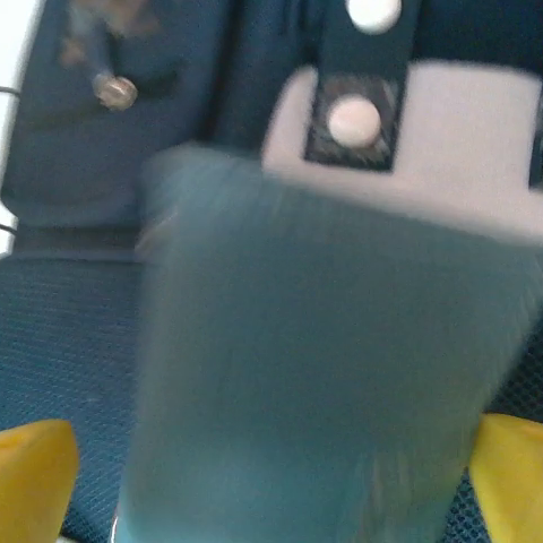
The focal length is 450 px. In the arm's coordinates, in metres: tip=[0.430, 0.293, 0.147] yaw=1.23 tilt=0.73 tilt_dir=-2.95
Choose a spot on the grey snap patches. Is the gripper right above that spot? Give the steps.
Grey snap patches: pixel (379, 154)
Spot straight below the gripper: (276, 438)
Offset right in the picture ≈ 0.020 m
Offset up in the picture ≈ 0.071 m
Picture right, in the arm's axes = (cos(yaw), sin(yaw)) = (cos(1.23), sin(1.23)) = (0.334, 0.942)
Picture up, in the arm's axes = (-sin(yaw), cos(yaw)) = (-0.942, 0.334)
Move = offset right × picture right + offset up × picture up = 0.020 × (0.334, 0.942) + 0.071 × (-0.942, 0.334) = (-0.060, 0.043) m
Goal = tip + move = (0.430, 0.293) + (-0.060, 0.043) = (0.370, 0.336) m
Distance to move = √((-0.060)² + 0.043²) = 0.074 m
Lined up (within 0.02 m)? 0.074 ≥ 0.02, so no
